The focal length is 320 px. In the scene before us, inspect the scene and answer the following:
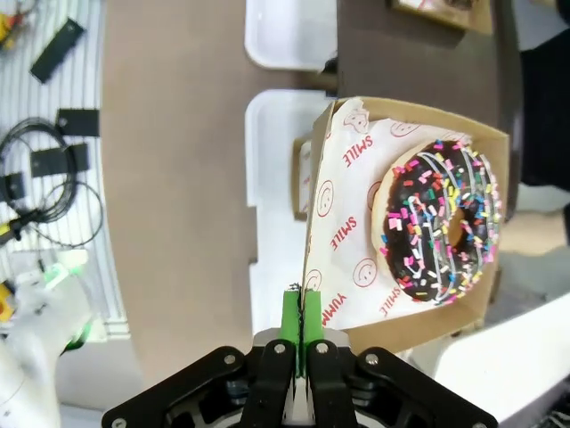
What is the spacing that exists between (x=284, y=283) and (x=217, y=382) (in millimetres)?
494

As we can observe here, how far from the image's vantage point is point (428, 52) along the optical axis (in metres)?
0.353

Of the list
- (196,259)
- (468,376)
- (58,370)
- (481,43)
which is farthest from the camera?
(58,370)

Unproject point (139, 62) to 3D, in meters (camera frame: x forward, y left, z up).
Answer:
(0.439, 0.242, 0.255)

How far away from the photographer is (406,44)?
1.123ft

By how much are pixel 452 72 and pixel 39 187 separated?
81.3 centimetres

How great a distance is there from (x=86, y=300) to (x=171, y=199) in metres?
0.367

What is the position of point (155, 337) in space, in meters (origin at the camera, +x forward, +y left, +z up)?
(0.556, 0.257, -0.223)

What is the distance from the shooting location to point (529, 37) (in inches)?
58.75

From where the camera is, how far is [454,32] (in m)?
0.356

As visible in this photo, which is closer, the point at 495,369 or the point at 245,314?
the point at 245,314

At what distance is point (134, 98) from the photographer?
0.452m

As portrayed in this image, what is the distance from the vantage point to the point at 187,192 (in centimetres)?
50.8

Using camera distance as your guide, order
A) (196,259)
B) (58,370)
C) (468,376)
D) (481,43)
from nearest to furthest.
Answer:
(481,43), (196,259), (468,376), (58,370)

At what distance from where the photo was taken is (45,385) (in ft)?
1.245

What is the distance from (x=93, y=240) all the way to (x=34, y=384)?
35.3cm

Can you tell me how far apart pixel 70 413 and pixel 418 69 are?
2.342 meters

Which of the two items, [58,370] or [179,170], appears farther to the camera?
[58,370]

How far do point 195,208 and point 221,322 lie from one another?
0.721 ft

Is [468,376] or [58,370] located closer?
[468,376]

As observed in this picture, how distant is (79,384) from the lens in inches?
57.25

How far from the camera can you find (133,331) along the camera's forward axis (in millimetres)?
542

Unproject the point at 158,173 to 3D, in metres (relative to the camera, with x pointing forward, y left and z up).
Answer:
(0.490, 0.213, 0.077)
